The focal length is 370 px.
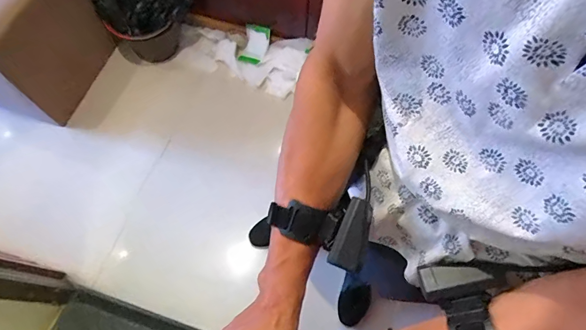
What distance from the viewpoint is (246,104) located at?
1536 millimetres

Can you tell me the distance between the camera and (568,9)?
0.17 meters

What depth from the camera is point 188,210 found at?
151.4 cm

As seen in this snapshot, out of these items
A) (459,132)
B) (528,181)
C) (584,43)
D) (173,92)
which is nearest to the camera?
(584,43)

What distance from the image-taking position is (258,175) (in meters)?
1.61

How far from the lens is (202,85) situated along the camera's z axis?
155.8cm

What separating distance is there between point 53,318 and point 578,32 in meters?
1.40

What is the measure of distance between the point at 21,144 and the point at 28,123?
0.353ft

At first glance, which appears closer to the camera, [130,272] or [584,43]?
[584,43]

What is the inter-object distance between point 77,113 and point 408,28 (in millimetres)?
1657

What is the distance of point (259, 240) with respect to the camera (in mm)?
1266

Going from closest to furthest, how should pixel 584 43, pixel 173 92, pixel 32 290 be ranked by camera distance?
pixel 584 43
pixel 32 290
pixel 173 92

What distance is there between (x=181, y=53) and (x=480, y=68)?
1.55 m

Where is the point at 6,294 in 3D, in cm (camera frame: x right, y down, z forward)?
(-72.7, 32.8, 93.0)

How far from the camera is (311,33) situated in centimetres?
150.8

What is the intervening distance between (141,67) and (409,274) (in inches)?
58.77

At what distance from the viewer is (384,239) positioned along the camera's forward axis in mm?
416

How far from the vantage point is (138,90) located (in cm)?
153.1

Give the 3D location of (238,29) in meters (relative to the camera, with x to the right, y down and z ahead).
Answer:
(-0.234, -0.582, 1.580)

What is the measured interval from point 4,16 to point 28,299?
36.38 inches

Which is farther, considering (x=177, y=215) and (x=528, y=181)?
(x=177, y=215)

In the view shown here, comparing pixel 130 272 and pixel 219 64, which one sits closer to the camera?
pixel 130 272

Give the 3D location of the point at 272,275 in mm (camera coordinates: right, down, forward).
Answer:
(-20, 105, 350)
